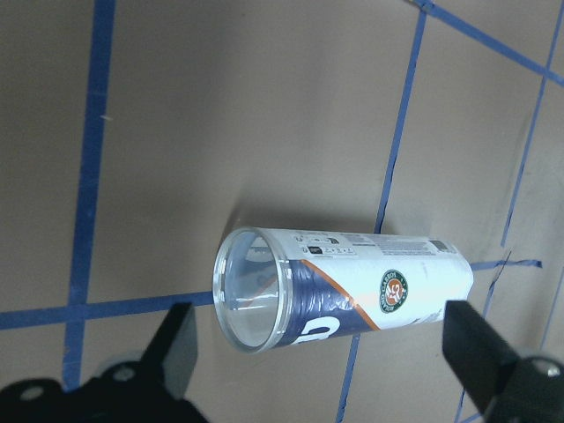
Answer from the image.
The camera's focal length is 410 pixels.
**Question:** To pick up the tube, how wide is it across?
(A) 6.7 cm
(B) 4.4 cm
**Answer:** A

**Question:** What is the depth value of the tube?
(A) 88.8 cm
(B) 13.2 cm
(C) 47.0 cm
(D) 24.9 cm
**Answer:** D

